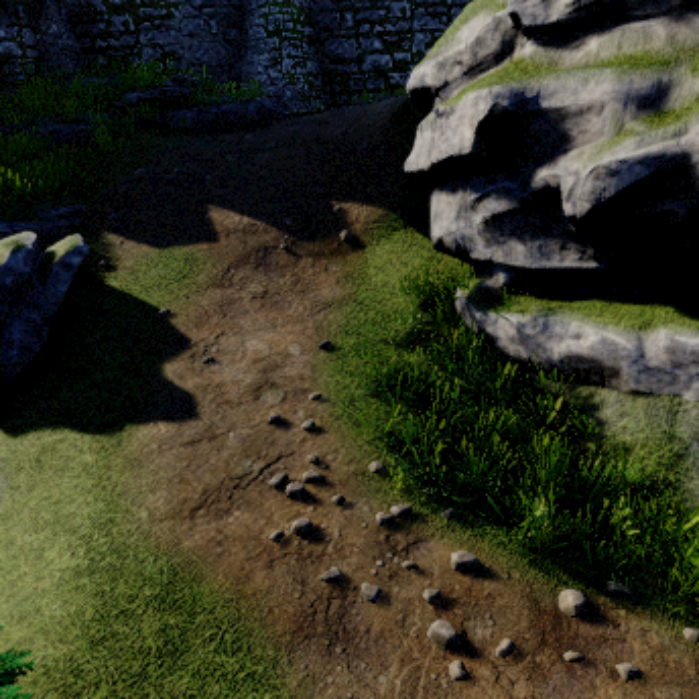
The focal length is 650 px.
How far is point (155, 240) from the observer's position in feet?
47.1

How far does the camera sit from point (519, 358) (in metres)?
10.6

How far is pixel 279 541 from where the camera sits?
25.6ft

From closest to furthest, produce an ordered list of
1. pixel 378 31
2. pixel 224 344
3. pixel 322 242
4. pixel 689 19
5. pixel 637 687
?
pixel 637 687 → pixel 689 19 → pixel 224 344 → pixel 322 242 → pixel 378 31

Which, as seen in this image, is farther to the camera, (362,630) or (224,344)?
(224,344)

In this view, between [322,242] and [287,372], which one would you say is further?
[322,242]

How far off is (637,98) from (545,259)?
2466 millimetres

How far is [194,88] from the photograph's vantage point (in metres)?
19.9

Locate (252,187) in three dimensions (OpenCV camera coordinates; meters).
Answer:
(-2.34, -3.82, 15.89)

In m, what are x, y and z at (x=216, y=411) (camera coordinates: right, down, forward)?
(-2.04, 0.98, 9.85)

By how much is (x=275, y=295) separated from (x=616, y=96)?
273 inches

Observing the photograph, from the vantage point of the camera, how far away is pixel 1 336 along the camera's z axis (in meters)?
10.5

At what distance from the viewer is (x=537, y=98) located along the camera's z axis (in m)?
9.05

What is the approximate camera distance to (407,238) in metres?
14.2

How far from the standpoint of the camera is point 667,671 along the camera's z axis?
6.50 meters

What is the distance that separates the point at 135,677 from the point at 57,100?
57.0 feet

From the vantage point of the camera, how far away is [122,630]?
671 cm

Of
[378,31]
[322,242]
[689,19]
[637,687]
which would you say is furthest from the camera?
[378,31]

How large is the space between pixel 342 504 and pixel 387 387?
8.89 feet

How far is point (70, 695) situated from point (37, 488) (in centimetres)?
365

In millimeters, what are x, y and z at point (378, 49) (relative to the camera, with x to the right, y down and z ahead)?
(1059, -11011, 24964)

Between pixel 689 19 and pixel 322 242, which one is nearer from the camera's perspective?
pixel 689 19

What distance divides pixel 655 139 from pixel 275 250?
8135mm
